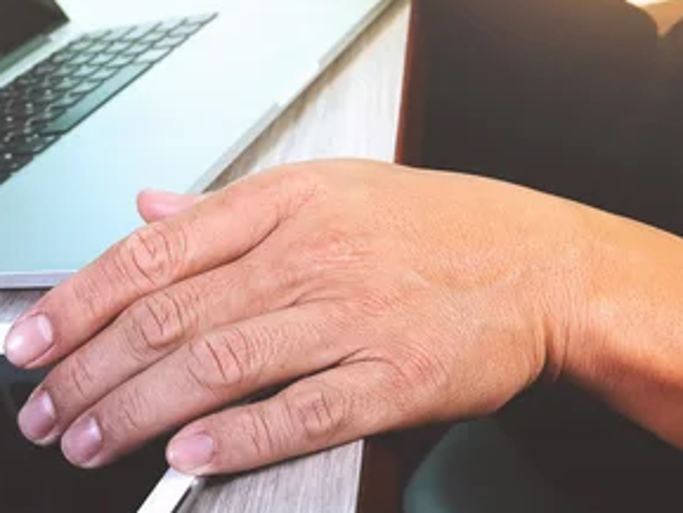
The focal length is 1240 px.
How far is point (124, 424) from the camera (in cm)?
35.9
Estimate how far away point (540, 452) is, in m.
0.52
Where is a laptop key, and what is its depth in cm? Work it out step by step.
Position in the image: (98, 98)
Edges: (55, 131), (142, 65)
Apparent size = √((142 - 55)² + (131 - 65)²) = 109 px
True size ≈ 5.1 cm
Depth = focal length × true size / apparent size = 1240 × 5.1 / 109 = 58.0 cm
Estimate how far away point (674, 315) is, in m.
0.41
